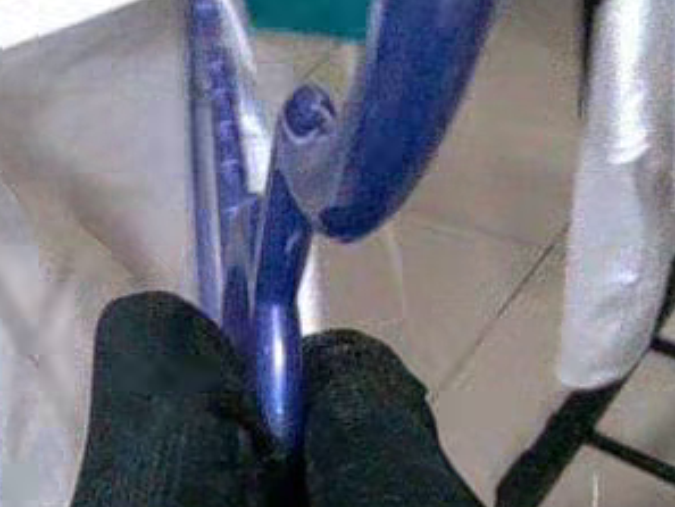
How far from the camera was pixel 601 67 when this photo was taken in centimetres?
50.0

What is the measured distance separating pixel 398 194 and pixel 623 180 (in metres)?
0.542

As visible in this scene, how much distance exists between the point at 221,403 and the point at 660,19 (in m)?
0.429

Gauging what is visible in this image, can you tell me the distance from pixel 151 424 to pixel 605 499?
934 millimetres

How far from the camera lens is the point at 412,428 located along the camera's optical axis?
0.075 m

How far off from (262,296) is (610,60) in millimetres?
427

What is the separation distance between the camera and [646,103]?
469mm

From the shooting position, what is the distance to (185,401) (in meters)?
0.071

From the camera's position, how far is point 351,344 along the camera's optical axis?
0.283ft

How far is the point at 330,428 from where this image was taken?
0.075 m

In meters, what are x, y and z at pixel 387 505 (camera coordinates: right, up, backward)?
(0.003, -0.018, -0.066)

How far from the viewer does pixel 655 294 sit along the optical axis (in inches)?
26.04

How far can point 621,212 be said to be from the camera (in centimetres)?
59.9

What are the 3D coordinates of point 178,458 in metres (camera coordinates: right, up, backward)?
(-0.011, -0.015, -0.065)

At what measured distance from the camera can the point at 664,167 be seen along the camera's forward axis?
49.4 centimetres

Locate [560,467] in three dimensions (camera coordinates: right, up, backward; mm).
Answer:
(215, -211, -945)
